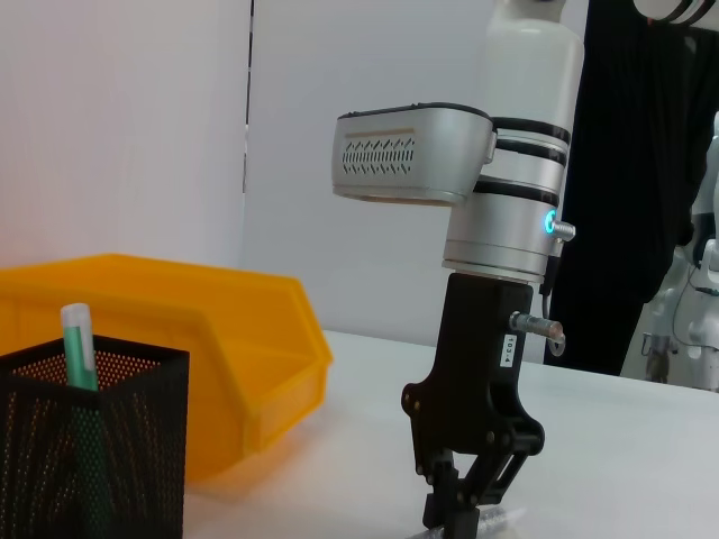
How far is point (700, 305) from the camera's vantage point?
5.375 ft

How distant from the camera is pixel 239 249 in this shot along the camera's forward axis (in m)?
0.902

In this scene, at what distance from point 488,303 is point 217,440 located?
0.640ft

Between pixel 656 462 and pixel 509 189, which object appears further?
pixel 656 462

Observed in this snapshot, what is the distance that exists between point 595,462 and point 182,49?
0.566 metres

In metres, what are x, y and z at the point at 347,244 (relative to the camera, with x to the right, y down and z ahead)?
(-0.005, -0.035, 0.856)

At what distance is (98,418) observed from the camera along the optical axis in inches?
11.74

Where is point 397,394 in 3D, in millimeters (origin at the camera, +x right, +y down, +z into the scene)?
(42, 115, 643)

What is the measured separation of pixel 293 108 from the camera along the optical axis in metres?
0.854

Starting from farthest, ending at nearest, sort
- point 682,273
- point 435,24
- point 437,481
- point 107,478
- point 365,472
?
point 682,273
point 435,24
point 365,472
point 437,481
point 107,478

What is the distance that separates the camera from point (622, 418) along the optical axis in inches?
24.43

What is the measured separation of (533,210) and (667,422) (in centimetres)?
38.6

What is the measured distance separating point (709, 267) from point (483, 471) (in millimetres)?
1506

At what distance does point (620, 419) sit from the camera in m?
0.617

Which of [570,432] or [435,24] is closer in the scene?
[570,432]

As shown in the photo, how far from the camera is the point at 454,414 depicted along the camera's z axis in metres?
0.350

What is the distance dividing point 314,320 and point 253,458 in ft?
0.374

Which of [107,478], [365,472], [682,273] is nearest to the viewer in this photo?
[107,478]

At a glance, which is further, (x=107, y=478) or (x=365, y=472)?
(x=365, y=472)

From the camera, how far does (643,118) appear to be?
3.941 feet

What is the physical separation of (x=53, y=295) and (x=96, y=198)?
8.34 inches

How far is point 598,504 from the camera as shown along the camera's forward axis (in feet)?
1.490

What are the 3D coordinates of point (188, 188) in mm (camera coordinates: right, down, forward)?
(-184, -95, 773)
